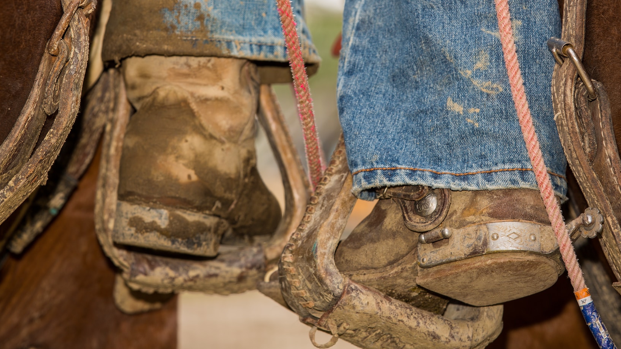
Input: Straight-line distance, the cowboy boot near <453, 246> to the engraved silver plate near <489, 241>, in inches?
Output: 1.0 in or so.
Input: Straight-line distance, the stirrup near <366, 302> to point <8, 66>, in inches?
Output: 10.9 in or so.
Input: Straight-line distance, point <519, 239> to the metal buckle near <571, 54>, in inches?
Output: 4.8 in or so.
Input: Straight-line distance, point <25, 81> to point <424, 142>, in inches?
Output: 10.3 in or so.
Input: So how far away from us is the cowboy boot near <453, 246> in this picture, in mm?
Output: Somewhere near 548 mm.
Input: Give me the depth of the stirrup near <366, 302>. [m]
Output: Approximately 0.572 m.
